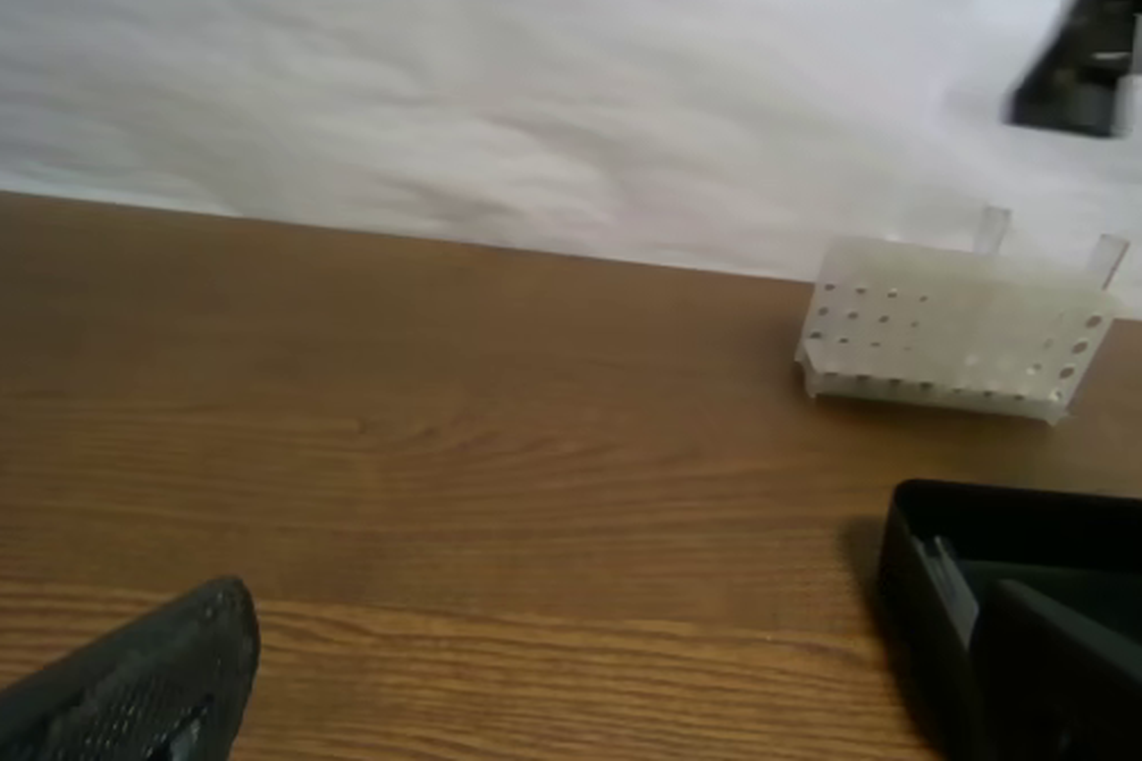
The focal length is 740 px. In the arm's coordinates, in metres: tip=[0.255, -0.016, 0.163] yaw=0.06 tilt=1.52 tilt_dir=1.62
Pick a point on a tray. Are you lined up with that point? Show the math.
Tray: pixel (1034, 507)
Where the gripper would land if it went straight down: below the picture
Error right in the picture: about 0.216 m
Error up in the picture: about 0.207 m
Picture right, in the arm's axes = (cos(yaw), sin(yaw)) = (cos(0.06), sin(0.06)) = (0.998, 0.060)
Picture up, in the arm's axes = (-sin(yaw), cos(yaw)) = (-0.060, 0.998)
Move = error right * picture right + error up * picture up = 0.216 * (0.998, 0.060) + 0.207 * (-0.060, 0.998) = (0.203, 0.220) m
Target = tip + move = (0.255, -0.016) + (0.203, 0.220) = (0.458, 0.204) m
Length of the move = sqrt(0.203^2 + 0.220^2) = 0.299 m
Lined up (within 0.02 m)? 0.299 >= 0.02, so no
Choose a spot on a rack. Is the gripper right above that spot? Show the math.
Rack: pixel (954, 332)
Where the gripper would land if it went straight down: below the picture
Error right in the picture: about 0.224 m
Error up in the picture: about 0.350 m
Picture right, in the arm's axes = (cos(yaw), sin(yaw)) = (cos(0.06), sin(0.06)) = (0.998, 0.060)
Picture up, in the arm's axes = (-sin(yaw), cos(yaw)) = (-0.060, 0.998)
Move = error right * picture right + error up * picture up = 0.224 * (0.998, 0.060) + 0.350 * (-0.060, 0.998) = (0.203, 0.363) m
Target = tip + move = (0.255, -0.016) + (0.203, 0.363) = (0.458, 0.347) m
Length of the move = sqrt(0.203^2 + 0.363^2) = 0.416 m
Lined up (within 0.02 m)? 0.416 >= 0.02, so no
